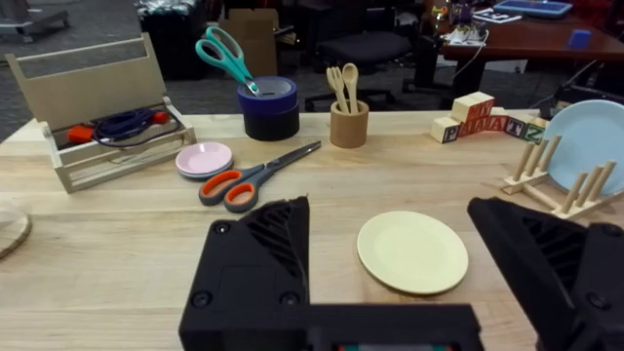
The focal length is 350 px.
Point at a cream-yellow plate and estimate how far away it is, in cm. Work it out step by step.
Location: (412, 251)
Edge pixels: (358, 235), (466, 271)
Span in pixels = √((466 − 358)² + (271 − 235)²) = 114 px
Real span ≈ 11.4 cm
Depth = focal length × real span ÷ span in pixels = 350 × 11.4 ÷ 114 = 35.0 cm
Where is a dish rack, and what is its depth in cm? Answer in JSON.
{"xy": [560, 187], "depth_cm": 47.3}
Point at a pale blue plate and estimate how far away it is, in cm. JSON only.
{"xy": [588, 146], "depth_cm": 43.2}
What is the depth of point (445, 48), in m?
1.328
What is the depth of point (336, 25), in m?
2.247
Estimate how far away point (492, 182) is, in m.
0.483
